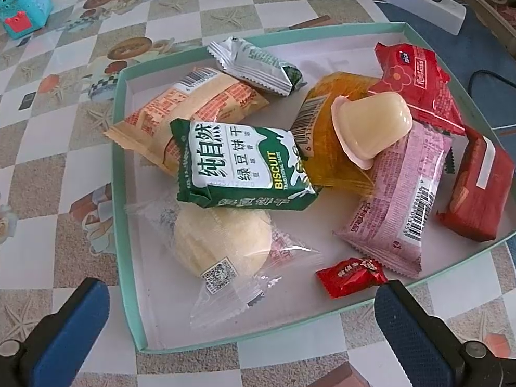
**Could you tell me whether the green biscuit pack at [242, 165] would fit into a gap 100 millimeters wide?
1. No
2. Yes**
2

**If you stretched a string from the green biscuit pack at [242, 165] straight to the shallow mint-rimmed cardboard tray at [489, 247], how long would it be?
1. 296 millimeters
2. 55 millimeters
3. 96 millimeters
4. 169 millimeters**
4

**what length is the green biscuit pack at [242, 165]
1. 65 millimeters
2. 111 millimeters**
1

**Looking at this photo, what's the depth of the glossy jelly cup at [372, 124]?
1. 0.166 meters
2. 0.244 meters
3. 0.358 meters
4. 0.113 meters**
1

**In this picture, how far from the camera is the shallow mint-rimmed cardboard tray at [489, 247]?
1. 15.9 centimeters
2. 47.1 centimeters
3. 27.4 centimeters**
1

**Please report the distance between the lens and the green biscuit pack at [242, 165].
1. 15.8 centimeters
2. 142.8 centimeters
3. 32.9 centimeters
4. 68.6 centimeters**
1

